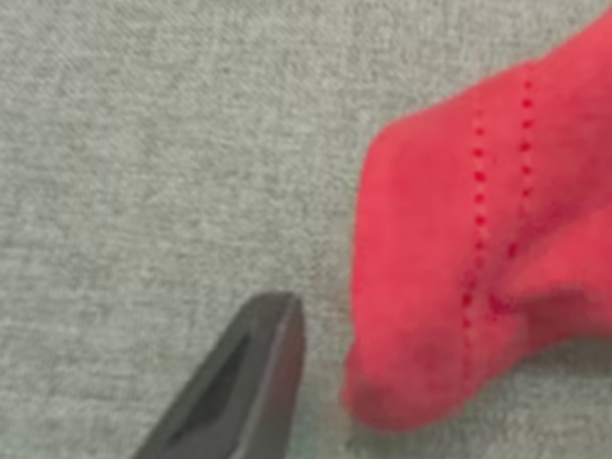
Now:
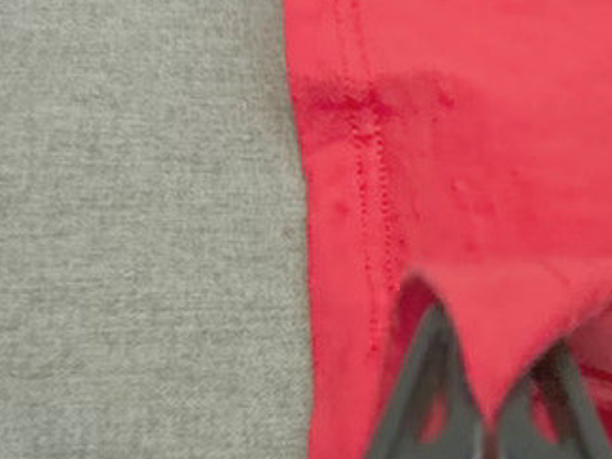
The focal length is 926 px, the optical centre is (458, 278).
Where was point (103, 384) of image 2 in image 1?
out of view
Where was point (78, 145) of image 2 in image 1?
out of view
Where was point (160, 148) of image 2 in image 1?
out of view
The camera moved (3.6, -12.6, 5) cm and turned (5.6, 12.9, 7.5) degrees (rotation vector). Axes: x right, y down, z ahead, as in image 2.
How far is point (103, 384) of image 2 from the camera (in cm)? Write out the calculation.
Same point in image 1: out of view, so can't triangulate
Depth by eye: about 15.6 cm
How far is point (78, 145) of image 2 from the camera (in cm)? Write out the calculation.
Same point in image 1: out of view, so can't triangulate
Depth by eye: about 18.9 cm
